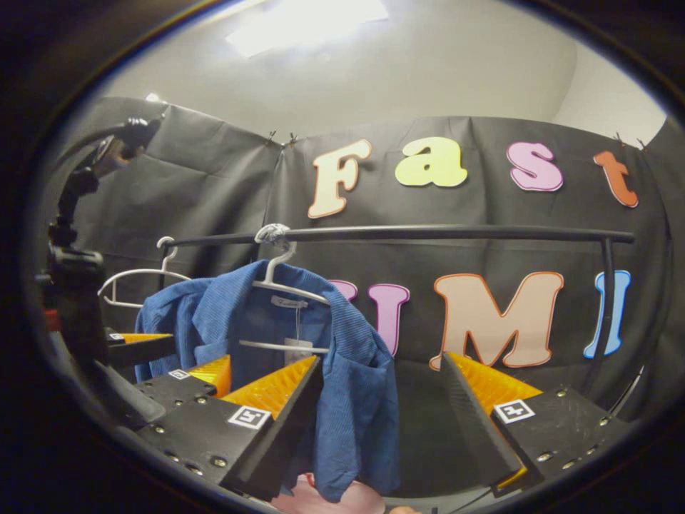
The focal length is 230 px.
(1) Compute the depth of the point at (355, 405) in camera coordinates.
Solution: 27.3 centimetres
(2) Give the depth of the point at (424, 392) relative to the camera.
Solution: 51.0 centimetres
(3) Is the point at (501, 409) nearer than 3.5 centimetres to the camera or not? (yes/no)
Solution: no
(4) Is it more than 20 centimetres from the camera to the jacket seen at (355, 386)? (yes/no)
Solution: yes
